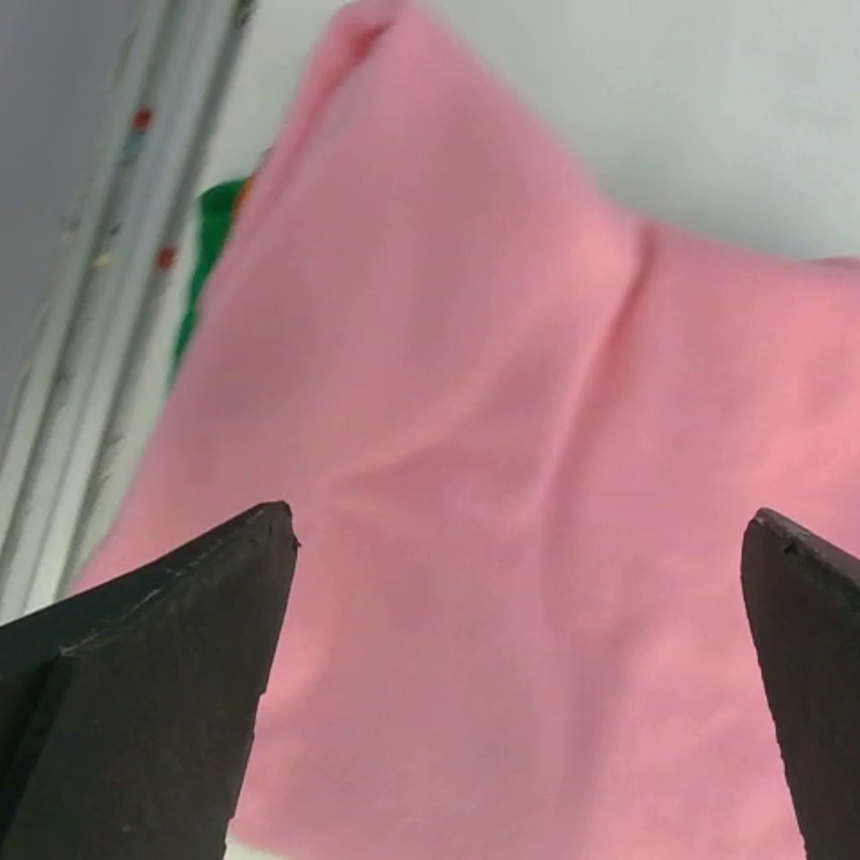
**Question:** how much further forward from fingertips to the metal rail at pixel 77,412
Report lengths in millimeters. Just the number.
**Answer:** 115

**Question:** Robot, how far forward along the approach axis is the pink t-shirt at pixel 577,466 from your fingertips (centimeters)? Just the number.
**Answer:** 5.6

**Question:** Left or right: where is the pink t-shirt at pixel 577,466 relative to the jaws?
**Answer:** right

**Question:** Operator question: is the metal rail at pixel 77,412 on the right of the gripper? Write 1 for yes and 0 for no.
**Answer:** 0

